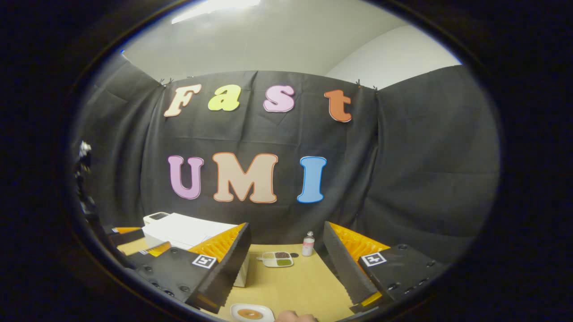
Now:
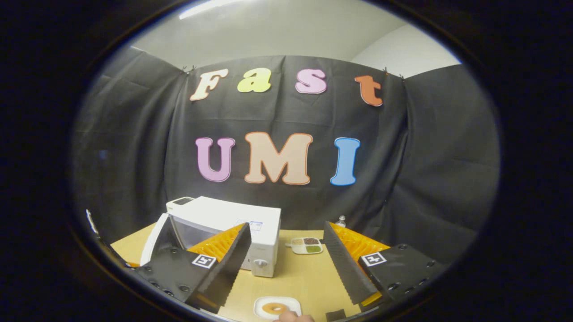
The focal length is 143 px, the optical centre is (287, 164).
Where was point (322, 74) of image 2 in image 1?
[291, 91]
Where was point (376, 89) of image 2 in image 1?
[345, 104]
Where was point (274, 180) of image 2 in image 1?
[241, 198]
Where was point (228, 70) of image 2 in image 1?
[202, 86]
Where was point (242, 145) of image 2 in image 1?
[210, 164]
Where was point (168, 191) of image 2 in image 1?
[145, 206]
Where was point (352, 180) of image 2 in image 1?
[320, 197]
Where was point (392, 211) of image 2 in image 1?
[364, 224]
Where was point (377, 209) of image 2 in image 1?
[348, 223]
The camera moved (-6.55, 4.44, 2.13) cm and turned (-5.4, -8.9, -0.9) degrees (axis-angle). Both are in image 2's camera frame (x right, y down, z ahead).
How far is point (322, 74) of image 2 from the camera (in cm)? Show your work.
Same point in image 1: (291, 91)
Lens distortion: too large to triangulate
Estimated depth ≈ 71.3 cm
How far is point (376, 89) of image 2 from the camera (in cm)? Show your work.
Same point in image 1: (345, 104)
Lens distortion: too large to triangulate
Estimated depth ≈ 70.1 cm
